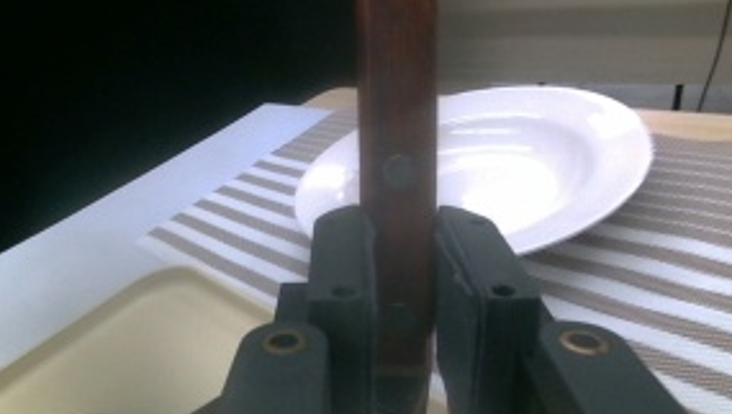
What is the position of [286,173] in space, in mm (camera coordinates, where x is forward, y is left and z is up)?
(468, 67, 28)

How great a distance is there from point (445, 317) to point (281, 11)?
97.5 cm

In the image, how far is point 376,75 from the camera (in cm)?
8.5

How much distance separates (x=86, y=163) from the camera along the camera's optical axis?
0.788 meters

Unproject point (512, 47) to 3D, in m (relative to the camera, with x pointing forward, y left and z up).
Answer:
(1.555, -0.400, 0.436)

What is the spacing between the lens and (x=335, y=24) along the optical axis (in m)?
1.070

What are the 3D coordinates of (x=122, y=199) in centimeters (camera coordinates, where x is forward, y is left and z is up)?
(51.5, 22.8, 0.7)

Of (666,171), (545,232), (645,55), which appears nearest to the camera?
(545,232)

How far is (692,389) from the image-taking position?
0.213 meters

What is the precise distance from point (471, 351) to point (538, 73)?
158.8cm

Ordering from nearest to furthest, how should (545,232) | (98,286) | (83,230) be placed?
1. (545,232)
2. (98,286)
3. (83,230)

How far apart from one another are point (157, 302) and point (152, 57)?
58.6 centimetres

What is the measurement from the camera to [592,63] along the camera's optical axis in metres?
1.447

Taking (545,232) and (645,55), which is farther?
(645,55)

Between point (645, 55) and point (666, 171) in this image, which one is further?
point (645, 55)

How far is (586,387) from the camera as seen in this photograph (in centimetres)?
6.1

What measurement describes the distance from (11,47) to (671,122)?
749 millimetres

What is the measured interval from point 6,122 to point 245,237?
20.19 inches

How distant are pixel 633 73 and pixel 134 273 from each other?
1.354 m

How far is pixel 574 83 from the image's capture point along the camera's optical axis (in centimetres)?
150.2

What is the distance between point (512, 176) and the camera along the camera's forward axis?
36.4cm

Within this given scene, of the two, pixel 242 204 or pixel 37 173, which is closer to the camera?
pixel 242 204

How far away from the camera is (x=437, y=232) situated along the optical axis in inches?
3.48
